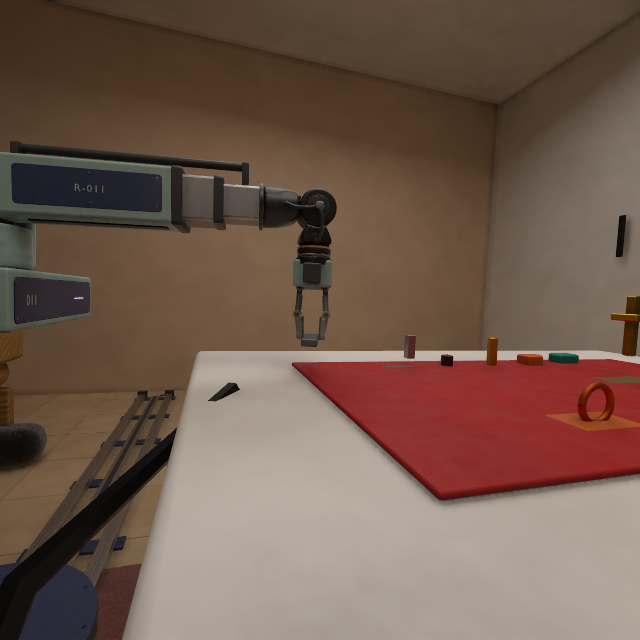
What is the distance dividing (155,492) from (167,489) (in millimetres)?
1554

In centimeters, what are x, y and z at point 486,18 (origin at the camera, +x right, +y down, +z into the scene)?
(124.6, -225.7, 274.1)

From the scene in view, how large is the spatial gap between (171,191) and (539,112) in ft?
13.175

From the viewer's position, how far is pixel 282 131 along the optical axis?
3.299 metres

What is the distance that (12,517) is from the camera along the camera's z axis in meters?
1.366

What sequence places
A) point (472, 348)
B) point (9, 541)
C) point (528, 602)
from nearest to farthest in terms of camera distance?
point (528, 602) < point (9, 541) < point (472, 348)

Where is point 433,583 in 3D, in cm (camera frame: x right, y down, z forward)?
(6.0, 13.9, 19.3)

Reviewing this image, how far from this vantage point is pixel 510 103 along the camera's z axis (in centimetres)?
375.1

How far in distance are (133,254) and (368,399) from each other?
306.2cm

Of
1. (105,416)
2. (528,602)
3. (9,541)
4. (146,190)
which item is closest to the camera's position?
(528,602)

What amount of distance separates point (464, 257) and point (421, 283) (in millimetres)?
588

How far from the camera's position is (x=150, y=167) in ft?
1.937

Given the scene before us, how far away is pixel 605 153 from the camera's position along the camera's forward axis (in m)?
2.825

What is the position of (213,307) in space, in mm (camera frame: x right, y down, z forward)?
(-942, -111, 3240)

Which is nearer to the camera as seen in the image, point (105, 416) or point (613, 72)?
point (105, 416)

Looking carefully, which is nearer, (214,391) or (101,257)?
(214,391)

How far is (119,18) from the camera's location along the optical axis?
2884mm

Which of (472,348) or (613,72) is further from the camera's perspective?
(472,348)

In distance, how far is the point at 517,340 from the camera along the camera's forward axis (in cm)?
359.7

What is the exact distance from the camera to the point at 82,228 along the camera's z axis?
2.915m

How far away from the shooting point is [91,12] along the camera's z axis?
9.282 ft

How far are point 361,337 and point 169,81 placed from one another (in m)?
2.779

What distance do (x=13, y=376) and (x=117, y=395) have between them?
0.772 metres
